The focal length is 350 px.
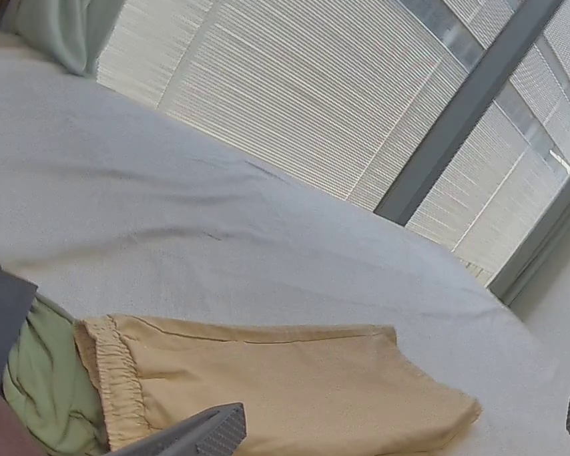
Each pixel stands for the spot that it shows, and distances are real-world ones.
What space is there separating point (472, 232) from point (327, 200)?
991 millimetres

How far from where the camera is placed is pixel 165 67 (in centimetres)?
105.8

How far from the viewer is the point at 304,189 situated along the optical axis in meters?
1.16

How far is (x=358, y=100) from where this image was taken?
1278 mm

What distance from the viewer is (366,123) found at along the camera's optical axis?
52.63 inches

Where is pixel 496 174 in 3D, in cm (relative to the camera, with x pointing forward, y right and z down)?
(151.7, 105.4, -28.5)

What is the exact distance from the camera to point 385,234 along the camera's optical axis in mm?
1206

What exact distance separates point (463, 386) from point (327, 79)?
1091 millimetres

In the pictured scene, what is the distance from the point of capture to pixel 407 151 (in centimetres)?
145.6

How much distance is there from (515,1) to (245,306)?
1.70 m

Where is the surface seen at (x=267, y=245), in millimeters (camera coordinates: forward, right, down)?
(666, -34, 32)

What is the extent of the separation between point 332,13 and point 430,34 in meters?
0.43

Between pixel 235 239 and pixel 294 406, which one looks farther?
pixel 235 239

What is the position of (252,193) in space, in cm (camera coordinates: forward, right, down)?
(86.7, -8.0, -8.3)

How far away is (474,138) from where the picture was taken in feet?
4.57

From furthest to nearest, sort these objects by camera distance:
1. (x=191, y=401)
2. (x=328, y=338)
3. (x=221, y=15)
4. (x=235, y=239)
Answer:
(x=221, y=15)
(x=235, y=239)
(x=328, y=338)
(x=191, y=401)

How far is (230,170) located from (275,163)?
42.2 centimetres

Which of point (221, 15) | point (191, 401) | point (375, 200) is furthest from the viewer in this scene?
point (375, 200)

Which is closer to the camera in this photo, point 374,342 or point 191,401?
point 191,401

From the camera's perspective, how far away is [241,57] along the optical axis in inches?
43.37

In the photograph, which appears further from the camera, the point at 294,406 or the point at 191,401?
the point at 294,406

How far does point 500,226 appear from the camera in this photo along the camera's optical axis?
169.7 cm

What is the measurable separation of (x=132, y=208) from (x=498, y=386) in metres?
0.75
